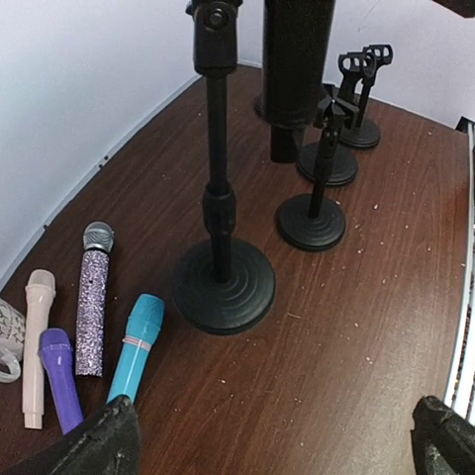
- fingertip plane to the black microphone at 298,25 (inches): 4.9
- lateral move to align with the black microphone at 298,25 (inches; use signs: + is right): 0.4
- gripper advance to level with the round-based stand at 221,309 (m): 0.210
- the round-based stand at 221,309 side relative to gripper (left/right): left
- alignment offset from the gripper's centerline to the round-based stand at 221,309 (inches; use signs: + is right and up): -2.2, -4.1
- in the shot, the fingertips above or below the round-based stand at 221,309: below
